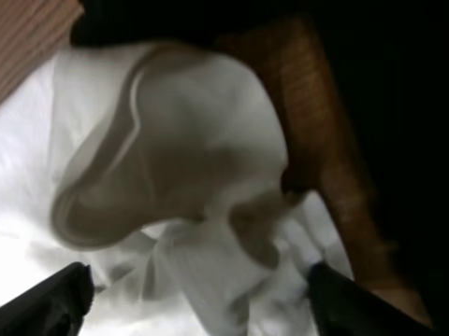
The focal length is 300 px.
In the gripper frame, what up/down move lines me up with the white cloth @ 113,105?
Up 0.050 m
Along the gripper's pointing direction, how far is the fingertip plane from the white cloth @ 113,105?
0.019 m
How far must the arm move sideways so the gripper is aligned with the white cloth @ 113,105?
Left 0.026 m
